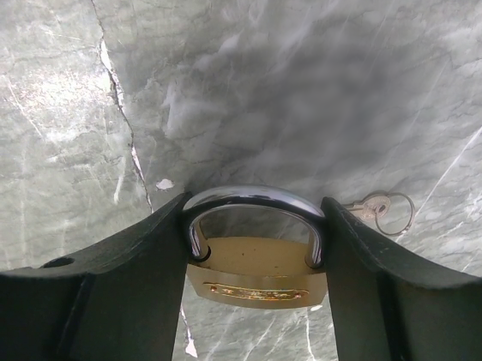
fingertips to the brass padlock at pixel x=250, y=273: 1.2 inches
